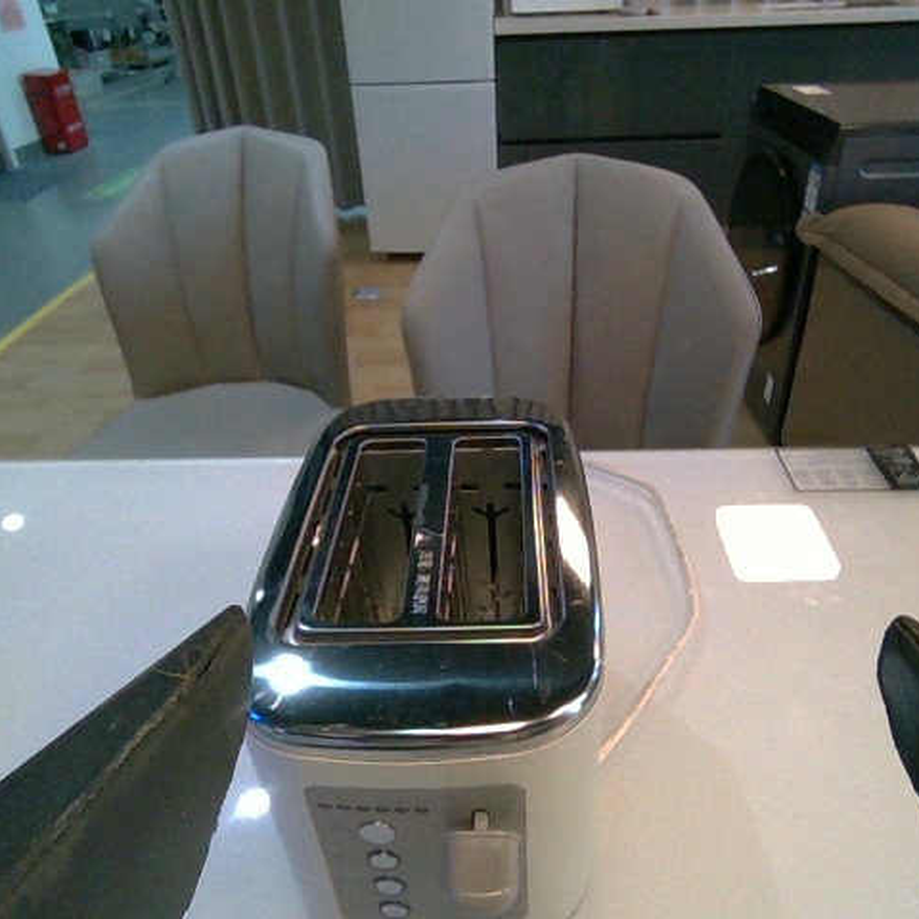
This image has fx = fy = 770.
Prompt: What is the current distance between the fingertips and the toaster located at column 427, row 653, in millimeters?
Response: 204

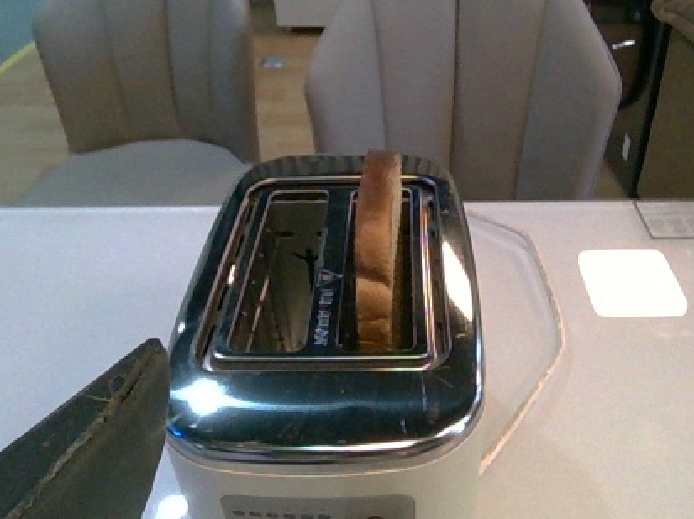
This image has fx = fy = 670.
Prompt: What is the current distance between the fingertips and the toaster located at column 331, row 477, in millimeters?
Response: 195

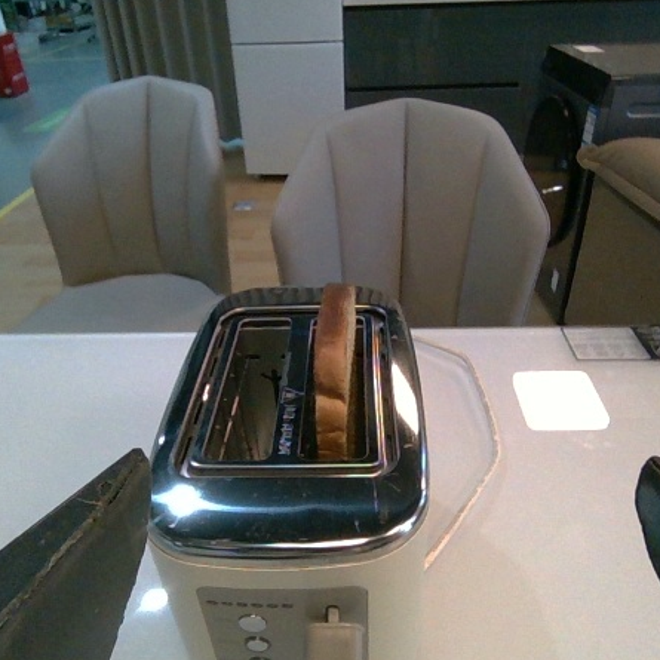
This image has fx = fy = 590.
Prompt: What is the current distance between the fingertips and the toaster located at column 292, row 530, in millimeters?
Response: 190

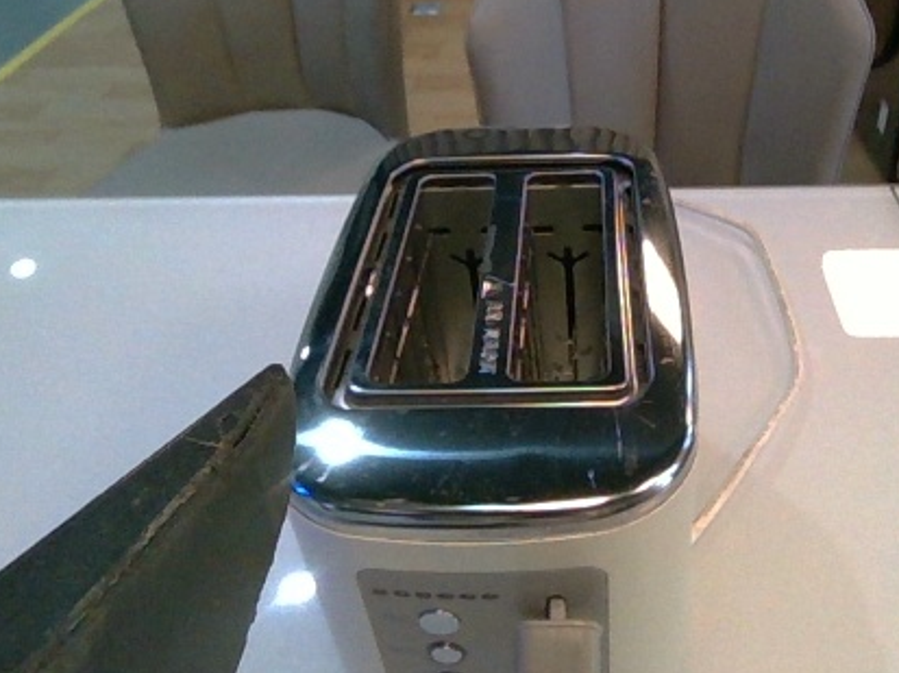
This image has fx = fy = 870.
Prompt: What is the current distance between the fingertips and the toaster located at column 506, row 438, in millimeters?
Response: 199

